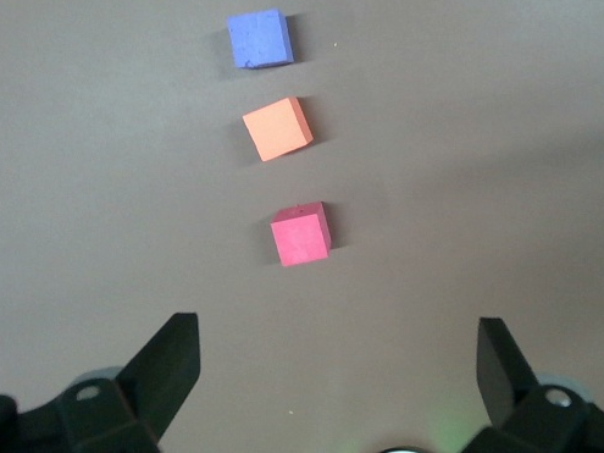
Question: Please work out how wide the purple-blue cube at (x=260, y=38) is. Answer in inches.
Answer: 2.7 inches

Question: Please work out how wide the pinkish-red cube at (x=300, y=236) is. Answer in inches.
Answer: 2.7 inches

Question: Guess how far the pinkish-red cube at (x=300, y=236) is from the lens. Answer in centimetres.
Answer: 59.0 centimetres

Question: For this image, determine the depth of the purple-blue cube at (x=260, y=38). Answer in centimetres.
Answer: 54.7 centimetres

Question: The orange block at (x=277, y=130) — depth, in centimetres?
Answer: 55.9 centimetres

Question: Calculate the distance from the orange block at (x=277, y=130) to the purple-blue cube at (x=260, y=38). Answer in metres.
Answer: 0.107 metres

